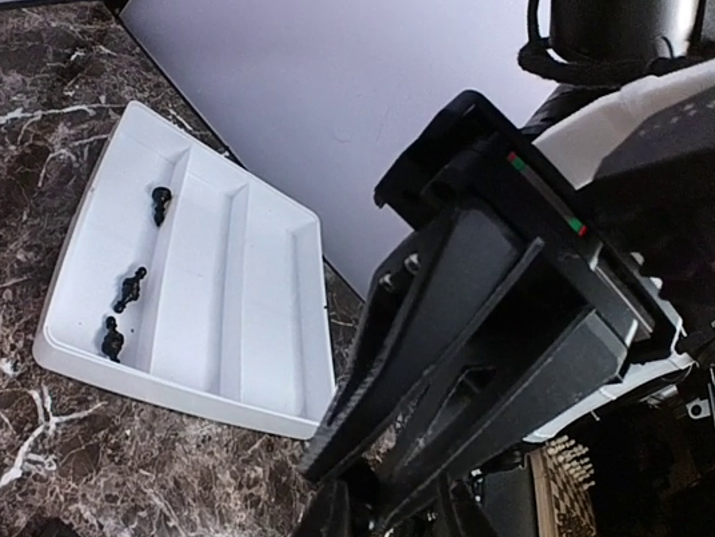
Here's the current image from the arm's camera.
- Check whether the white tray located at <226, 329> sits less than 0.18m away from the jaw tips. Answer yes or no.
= no
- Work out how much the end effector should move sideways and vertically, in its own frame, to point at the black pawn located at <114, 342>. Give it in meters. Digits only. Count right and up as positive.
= [-0.199, -0.088]
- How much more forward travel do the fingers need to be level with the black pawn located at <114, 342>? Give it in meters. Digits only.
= 0.177
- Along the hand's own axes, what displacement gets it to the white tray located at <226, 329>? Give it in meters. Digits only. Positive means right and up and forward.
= [-0.145, -0.132, 0.271]
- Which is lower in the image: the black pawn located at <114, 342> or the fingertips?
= the fingertips
